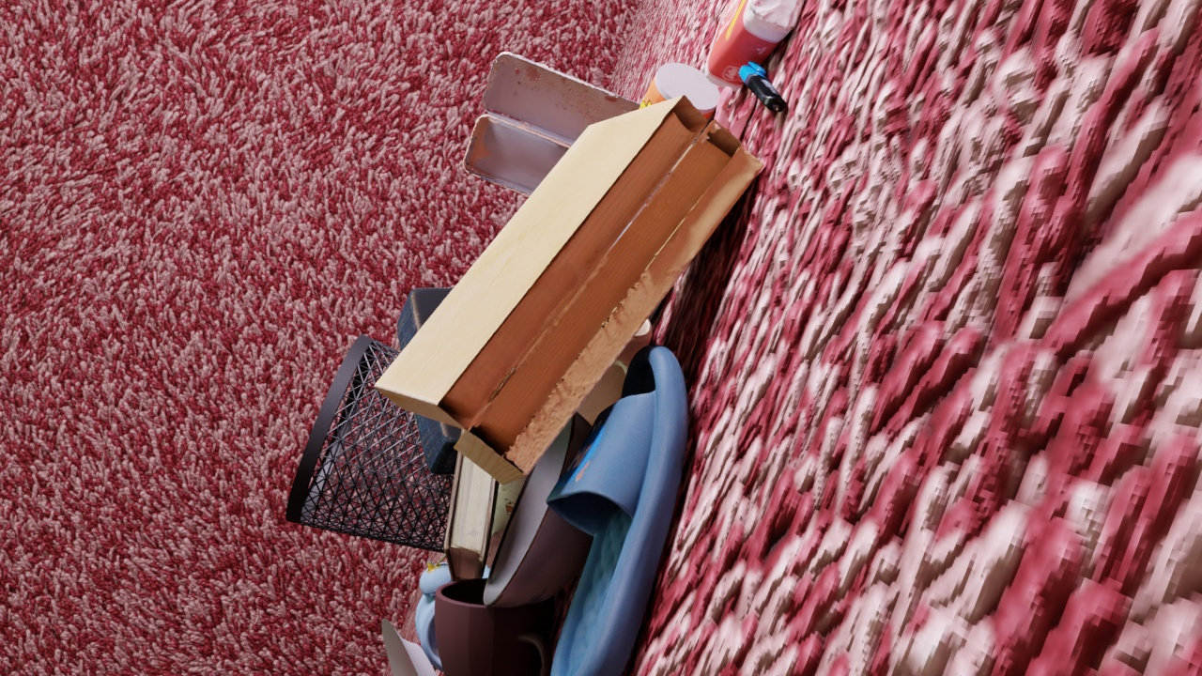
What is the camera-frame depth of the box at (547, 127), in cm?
100.9
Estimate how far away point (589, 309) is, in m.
0.493
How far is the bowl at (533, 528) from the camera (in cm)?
59.8
